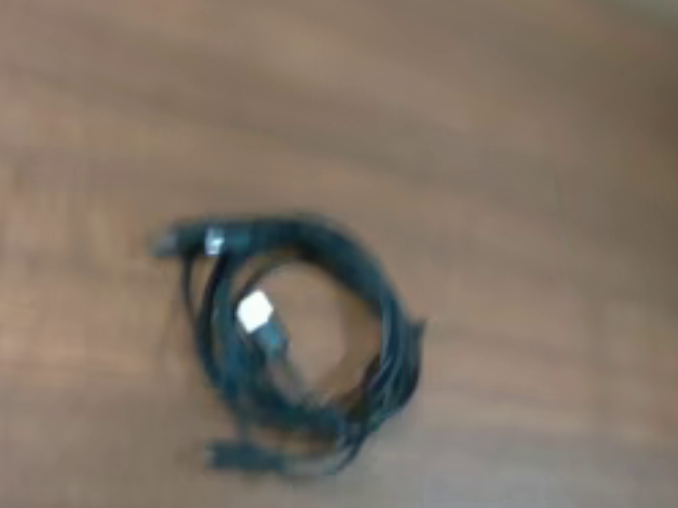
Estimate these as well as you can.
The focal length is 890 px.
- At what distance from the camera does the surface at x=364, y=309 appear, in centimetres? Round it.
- Roughly 49cm
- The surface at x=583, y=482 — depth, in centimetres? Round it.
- Roughly 52cm
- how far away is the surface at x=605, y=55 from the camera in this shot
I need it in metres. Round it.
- Roughly 0.72m
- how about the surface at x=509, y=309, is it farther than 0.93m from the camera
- No
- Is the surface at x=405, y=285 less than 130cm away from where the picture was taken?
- Yes
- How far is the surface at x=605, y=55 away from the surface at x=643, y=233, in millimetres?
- Roughly 162mm
